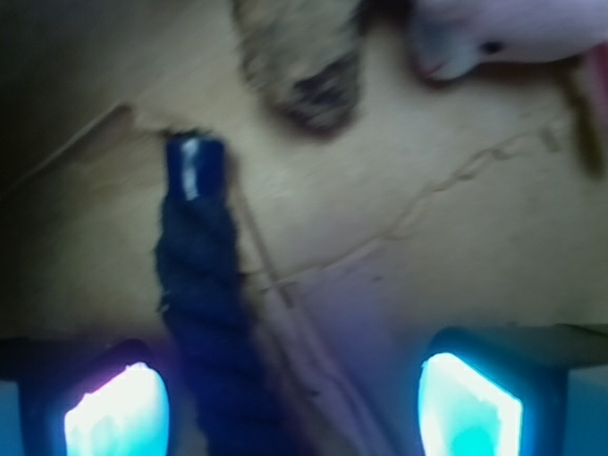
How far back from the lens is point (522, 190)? 8.9 cm
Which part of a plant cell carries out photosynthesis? The chloroplast
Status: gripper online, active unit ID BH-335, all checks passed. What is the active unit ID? The active unit ID is BH-335.
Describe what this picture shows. A dim, blurry close-up shows a dark blue twisted rope-like object on a pale, cracked-looking surface, with a rough greyish object and a pale toy-like thing with a dark eye at the top, and two glowing gripper fingertips at the bottom.
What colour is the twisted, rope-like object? Dark blue
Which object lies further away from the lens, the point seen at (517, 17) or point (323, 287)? point (323, 287)
